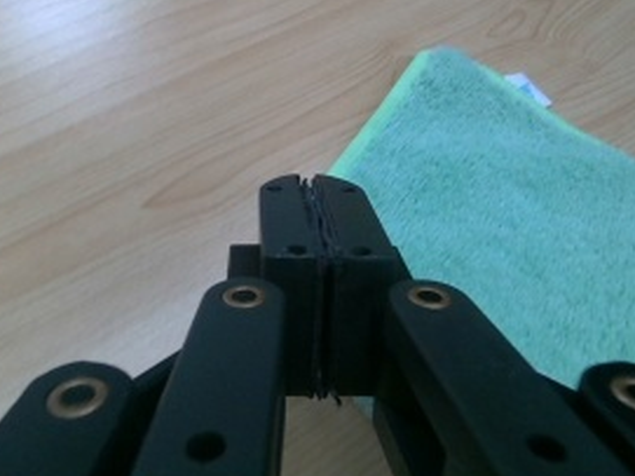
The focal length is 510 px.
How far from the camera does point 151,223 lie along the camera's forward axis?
0.175 meters

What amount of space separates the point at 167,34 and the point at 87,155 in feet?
0.243

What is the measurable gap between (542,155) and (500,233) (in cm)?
4.8

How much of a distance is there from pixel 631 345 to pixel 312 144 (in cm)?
13.8

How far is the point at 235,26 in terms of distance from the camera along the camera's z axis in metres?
0.231

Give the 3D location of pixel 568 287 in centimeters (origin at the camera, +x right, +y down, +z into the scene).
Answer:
(9.3, 1.8, 19.9)

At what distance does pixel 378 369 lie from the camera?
0.287ft

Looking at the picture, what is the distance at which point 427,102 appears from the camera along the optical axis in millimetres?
225

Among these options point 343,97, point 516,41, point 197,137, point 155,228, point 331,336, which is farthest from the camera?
point 516,41

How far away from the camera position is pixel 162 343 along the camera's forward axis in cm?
15.7

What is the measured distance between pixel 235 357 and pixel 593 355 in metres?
0.165

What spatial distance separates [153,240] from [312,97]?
0.095 m

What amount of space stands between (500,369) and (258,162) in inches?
5.77

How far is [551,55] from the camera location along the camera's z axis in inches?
10.46

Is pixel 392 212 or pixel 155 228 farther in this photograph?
pixel 392 212

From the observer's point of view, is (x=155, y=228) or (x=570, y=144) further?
(x=570, y=144)

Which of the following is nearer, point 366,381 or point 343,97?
point 366,381

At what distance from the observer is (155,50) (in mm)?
214

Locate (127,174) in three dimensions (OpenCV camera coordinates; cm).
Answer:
(-7.0, -2.3, 18.2)

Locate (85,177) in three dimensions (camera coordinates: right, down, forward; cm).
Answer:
(-8.5, -2.2, 17.8)

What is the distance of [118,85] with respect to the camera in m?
0.201

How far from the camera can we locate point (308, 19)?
0.796 feet

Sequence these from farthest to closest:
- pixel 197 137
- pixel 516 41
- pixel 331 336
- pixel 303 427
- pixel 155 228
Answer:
pixel 516 41 → pixel 197 137 → pixel 155 228 → pixel 303 427 → pixel 331 336
